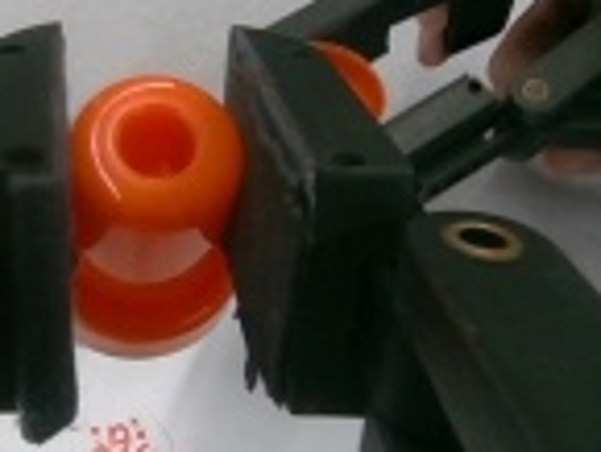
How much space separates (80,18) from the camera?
29.6cm

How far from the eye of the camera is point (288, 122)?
88 millimetres

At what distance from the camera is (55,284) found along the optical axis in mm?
77

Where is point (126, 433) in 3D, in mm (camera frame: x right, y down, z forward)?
(-40, 48, 205)

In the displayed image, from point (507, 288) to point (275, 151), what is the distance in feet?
0.087

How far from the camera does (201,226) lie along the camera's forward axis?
0.319ft

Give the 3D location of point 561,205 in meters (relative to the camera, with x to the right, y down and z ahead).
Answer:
(0.082, -0.007, 0.319)

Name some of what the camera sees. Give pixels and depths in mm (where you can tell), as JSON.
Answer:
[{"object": "orange knob-shaped stamp", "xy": [155, 201], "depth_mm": 94}, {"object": "cap", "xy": [350, 72]}]

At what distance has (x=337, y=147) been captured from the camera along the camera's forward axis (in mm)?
84

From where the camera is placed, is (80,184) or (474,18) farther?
(474,18)

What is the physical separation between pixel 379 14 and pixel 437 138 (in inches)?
1.50

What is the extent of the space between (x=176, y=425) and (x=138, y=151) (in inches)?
4.99

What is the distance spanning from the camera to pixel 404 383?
0.264 ft

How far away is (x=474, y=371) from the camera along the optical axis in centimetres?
6.6

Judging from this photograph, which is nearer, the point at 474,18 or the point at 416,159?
the point at 416,159

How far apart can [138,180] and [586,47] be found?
128 mm

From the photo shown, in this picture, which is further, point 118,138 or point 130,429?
point 130,429

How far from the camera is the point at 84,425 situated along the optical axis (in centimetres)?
20.3
